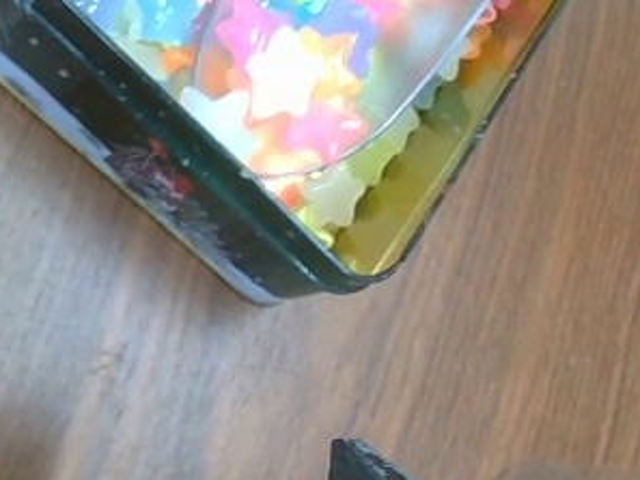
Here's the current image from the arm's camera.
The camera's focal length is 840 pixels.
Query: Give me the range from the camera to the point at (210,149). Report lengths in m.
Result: approx. 0.193 m
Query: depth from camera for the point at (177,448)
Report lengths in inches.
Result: approx. 9.2 in
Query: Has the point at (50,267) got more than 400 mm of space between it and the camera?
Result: no
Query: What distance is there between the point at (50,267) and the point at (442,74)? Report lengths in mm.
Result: approx. 140 mm
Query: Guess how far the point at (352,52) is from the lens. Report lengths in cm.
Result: approx. 25.2 cm
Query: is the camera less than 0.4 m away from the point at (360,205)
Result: yes
